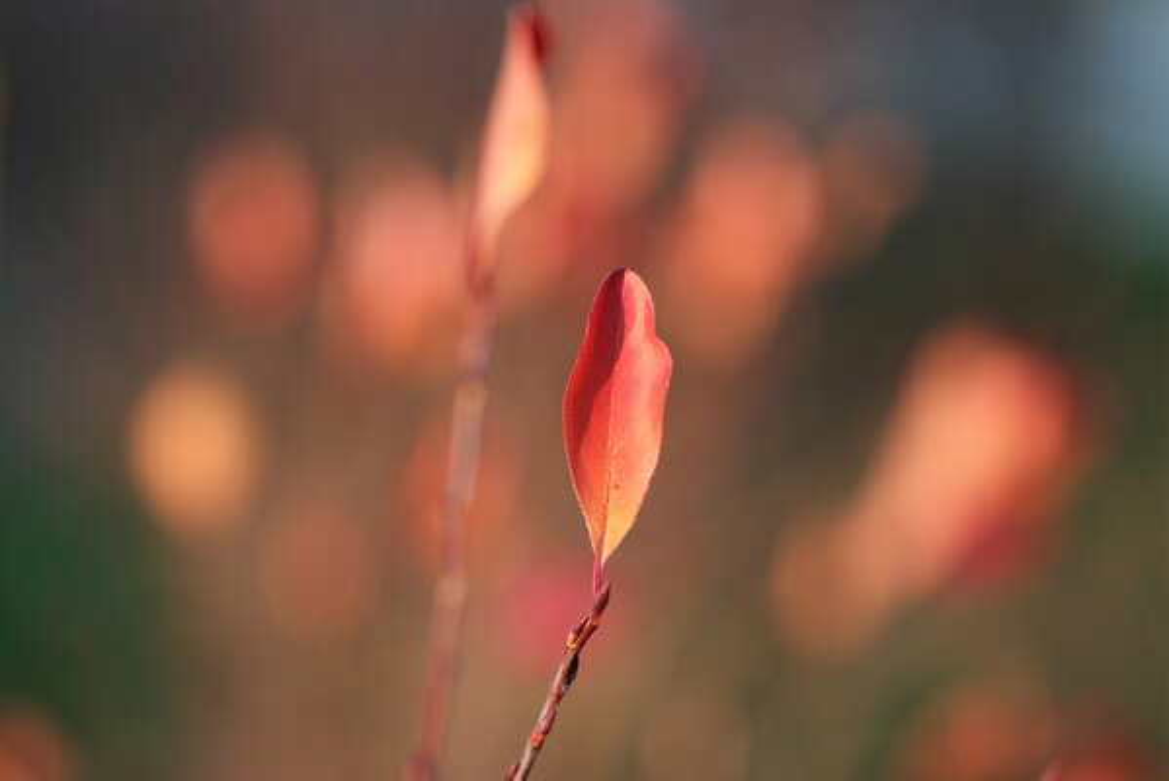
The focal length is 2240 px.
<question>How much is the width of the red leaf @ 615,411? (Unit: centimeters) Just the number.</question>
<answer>1.4</answer>
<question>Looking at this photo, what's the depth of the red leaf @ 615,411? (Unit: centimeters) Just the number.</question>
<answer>31.4</answer>
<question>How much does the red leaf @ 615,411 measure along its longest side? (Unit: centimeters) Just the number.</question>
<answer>4.4</answer>
